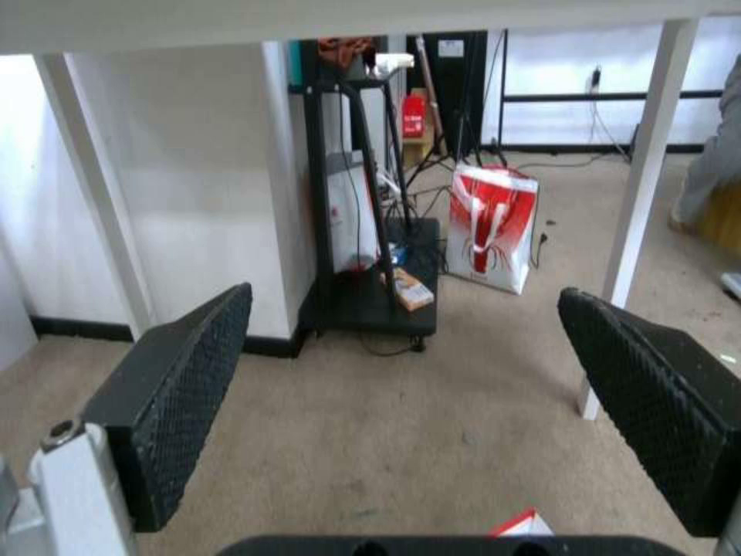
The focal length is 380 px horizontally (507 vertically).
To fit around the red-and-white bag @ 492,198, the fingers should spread 0.27 meters.
